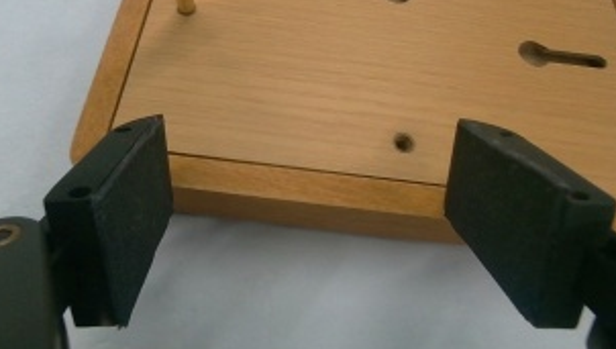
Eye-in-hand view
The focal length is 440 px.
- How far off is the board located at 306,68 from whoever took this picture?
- roughly 12.8 cm
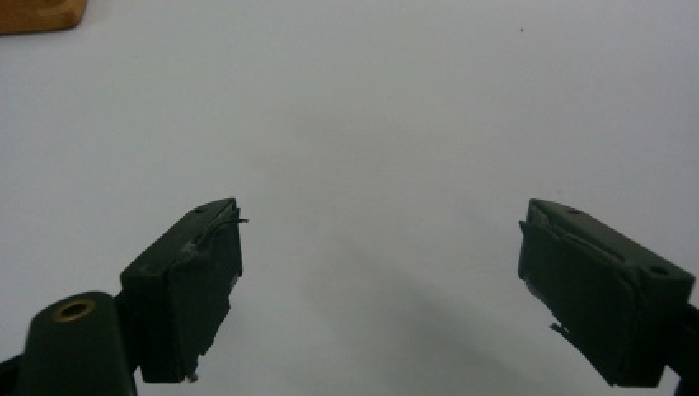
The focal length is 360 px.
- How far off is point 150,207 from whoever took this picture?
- roughly 14.8 cm
